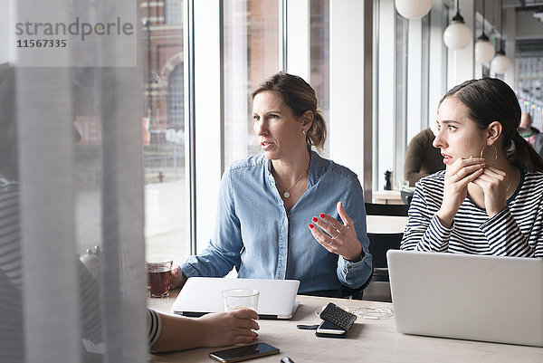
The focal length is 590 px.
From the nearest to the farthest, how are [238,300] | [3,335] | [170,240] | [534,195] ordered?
[3,335]
[238,300]
[534,195]
[170,240]

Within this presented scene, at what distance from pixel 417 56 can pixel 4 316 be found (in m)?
6.64

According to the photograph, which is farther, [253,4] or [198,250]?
[253,4]

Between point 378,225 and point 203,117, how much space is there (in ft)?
3.50

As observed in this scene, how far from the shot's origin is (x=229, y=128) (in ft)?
10.5

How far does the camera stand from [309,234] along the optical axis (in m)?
1.97

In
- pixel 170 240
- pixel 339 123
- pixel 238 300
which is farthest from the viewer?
pixel 339 123

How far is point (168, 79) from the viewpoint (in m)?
2.67

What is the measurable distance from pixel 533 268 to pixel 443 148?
0.67 meters

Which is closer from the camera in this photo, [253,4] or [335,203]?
[335,203]

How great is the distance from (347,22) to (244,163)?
2.52 meters

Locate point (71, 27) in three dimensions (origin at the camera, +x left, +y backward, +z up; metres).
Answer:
(0.25, -0.75, 0.19)

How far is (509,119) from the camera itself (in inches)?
73.4

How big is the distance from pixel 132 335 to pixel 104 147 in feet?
0.85

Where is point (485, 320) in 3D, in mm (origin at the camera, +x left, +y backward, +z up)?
(-463, -1286, -300)

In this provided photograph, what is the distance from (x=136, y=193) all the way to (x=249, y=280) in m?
0.95

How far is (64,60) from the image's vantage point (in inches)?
29.3

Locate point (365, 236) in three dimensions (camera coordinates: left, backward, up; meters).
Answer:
(-0.32, -2.01, -0.19)

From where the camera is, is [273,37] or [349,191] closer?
[349,191]

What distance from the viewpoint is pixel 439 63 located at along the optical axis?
7.42m

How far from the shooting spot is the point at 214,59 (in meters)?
2.74

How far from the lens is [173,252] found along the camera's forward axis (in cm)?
281

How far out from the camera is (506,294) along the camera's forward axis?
1246 millimetres
